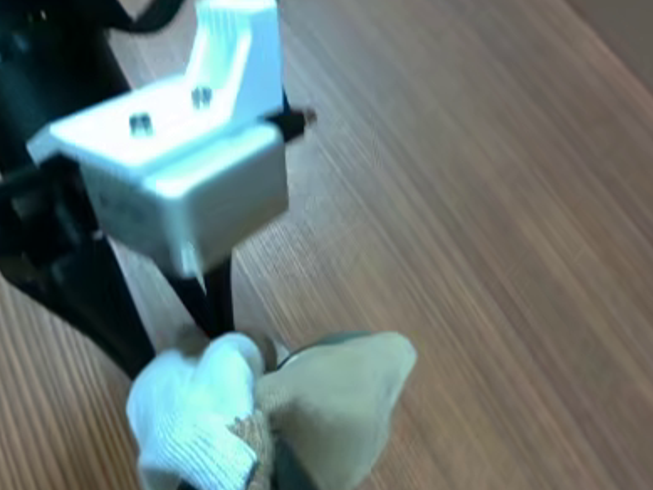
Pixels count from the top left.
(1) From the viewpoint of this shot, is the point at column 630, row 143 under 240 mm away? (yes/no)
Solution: No
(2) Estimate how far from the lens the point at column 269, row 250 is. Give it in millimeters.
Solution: 412 mm
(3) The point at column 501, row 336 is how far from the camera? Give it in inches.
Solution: 16.1 in
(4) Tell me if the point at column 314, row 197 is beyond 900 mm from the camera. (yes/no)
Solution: No
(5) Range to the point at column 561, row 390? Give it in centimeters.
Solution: 40.0 cm
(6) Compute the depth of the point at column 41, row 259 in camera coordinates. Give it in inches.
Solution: 6.4 in
